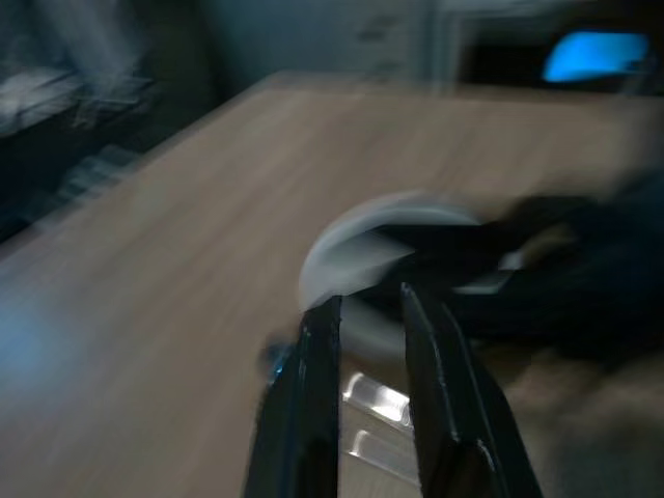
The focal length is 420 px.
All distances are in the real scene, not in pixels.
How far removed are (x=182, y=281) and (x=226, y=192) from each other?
14.1cm

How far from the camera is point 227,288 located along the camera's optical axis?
36.6 centimetres

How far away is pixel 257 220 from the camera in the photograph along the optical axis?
436 mm

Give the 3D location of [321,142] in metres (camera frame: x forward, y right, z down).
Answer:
(0.546, -0.017, -0.135)

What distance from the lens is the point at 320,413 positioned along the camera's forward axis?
2.72 inches

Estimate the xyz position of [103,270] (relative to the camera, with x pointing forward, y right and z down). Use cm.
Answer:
(40.5, -22.3, 2.3)

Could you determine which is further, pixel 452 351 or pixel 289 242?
pixel 289 242

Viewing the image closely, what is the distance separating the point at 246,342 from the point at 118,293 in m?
0.144

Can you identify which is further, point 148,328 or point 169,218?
point 169,218

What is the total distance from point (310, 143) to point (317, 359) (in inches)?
19.44

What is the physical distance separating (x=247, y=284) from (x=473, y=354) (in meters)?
0.306

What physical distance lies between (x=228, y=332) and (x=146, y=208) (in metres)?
0.230

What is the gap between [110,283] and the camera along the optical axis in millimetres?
390

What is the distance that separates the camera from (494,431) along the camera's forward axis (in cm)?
6.5

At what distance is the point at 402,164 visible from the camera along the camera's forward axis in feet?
1.573

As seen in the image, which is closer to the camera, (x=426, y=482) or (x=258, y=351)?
(x=426, y=482)

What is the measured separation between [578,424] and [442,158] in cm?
31.2

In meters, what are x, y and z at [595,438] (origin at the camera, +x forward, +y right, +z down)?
(0.235, 0.147, 0.108)

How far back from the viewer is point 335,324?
0.091 meters

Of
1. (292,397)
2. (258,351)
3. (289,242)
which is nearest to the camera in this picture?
(292,397)

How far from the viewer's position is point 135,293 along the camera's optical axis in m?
0.376

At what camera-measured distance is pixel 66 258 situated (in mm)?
425

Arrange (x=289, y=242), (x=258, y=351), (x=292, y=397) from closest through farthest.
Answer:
1. (x=292, y=397)
2. (x=258, y=351)
3. (x=289, y=242)
